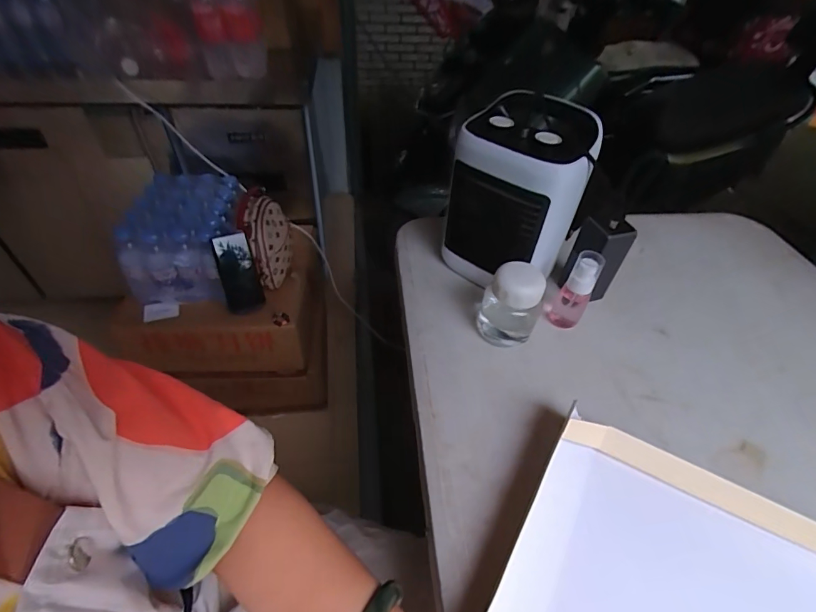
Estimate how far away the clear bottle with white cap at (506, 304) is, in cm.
53.3
